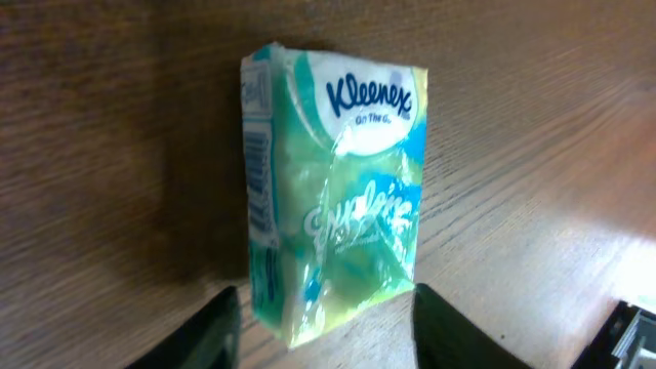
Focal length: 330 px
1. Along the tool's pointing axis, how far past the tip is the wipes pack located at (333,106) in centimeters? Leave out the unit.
0.8
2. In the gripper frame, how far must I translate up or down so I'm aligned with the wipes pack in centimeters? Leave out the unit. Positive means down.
-5.4
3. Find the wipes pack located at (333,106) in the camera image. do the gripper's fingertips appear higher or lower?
lower
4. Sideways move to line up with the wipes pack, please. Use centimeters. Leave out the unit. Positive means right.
+0.2
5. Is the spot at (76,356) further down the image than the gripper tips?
yes
